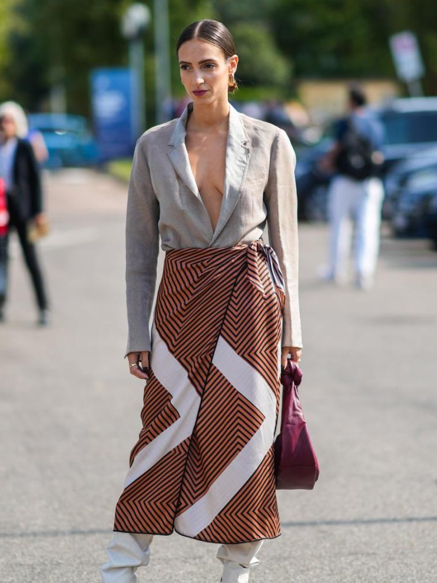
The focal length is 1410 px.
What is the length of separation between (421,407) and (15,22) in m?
67.2

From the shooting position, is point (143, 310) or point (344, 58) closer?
point (143, 310)

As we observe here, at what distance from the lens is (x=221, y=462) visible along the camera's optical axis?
13.7 ft

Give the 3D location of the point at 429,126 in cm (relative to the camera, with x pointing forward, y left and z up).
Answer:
(2463, -369, 287)

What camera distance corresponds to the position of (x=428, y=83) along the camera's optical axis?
38261 millimetres

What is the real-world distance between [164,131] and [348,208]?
10.5m

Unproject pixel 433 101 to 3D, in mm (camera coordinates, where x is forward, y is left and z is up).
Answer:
(25373, -3860, 3415)

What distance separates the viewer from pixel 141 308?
4375 millimetres

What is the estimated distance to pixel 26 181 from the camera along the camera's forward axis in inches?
482

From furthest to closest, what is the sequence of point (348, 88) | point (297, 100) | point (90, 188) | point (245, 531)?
point (297, 100)
point (90, 188)
point (348, 88)
point (245, 531)

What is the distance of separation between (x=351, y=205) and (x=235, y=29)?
63.8 metres

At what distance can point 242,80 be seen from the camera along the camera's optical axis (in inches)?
185

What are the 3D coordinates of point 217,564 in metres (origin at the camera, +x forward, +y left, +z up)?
(5.25, 0.00, -1.02)

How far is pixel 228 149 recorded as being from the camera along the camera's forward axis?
4.26 metres

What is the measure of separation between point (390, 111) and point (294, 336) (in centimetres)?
2092

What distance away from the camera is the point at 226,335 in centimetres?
419

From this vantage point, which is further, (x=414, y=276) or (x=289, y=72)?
(x=289, y=72)

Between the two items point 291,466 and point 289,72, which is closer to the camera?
point 291,466

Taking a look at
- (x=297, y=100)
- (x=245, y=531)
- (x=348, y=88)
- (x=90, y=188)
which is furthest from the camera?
(x=297, y=100)

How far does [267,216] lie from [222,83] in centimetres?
44

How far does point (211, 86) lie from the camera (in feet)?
13.9

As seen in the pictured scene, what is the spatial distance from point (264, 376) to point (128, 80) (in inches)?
1496

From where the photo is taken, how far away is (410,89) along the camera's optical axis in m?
35.3
